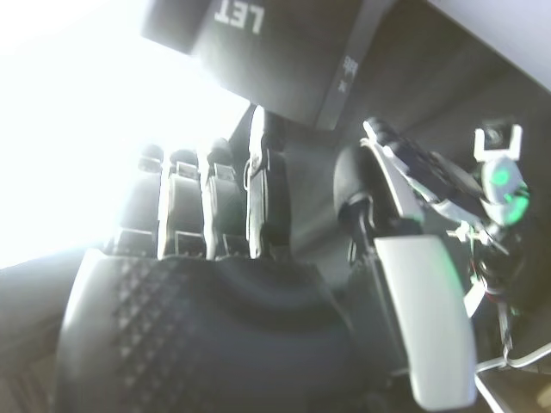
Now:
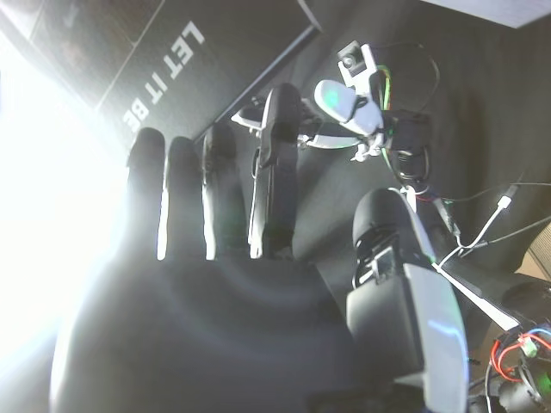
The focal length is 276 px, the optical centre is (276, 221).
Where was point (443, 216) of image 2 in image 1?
[502, 323]
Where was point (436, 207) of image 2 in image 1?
[497, 310]
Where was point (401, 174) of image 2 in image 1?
[483, 265]
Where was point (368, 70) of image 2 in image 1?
[497, 148]
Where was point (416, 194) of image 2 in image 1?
[487, 291]
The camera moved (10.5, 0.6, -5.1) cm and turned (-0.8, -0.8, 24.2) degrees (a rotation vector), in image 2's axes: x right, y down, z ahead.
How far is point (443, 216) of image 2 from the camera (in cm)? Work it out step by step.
Same point in image 1: (502, 323)
Lens distortion: too large to triangulate
Estimated depth ≈ 44.1 cm
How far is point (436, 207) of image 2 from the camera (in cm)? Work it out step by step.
Same point in image 1: (497, 310)
Lens distortion: too large to triangulate
Estimated depth ≈ 44.7 cm
